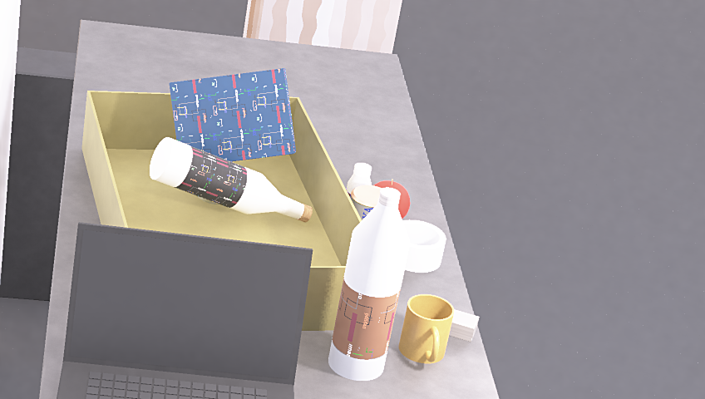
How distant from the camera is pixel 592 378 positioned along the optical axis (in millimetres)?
4341

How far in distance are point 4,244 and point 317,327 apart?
1.727 meters

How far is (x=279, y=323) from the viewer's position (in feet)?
8.015

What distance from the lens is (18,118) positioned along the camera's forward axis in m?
3.968

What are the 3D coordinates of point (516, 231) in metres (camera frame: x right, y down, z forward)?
(0.501, 0.098, 4.980)

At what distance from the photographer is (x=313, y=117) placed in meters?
3.302

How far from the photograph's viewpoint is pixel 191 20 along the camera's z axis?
19.592ft

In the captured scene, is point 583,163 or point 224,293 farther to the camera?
point 583,163

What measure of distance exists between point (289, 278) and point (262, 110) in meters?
0.539

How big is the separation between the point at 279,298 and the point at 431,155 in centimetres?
294.1

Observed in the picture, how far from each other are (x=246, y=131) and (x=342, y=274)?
0.426m

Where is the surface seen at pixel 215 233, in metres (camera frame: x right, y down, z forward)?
(-0.237, 0.058, 2.836)

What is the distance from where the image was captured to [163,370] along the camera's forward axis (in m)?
2.441

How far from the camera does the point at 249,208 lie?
2.833 meters

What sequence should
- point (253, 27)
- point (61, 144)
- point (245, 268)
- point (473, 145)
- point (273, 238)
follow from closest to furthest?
point (245, 268) → point (273, 238) → point (61, 144) → point (253, 27) → point (473, 145)

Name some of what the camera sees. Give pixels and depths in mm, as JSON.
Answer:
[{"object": "mug", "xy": [426, 328], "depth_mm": 2564}, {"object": "box", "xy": [235, 115], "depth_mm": 2889}]

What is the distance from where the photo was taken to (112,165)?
2985 mm

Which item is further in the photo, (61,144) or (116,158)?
(61,144)
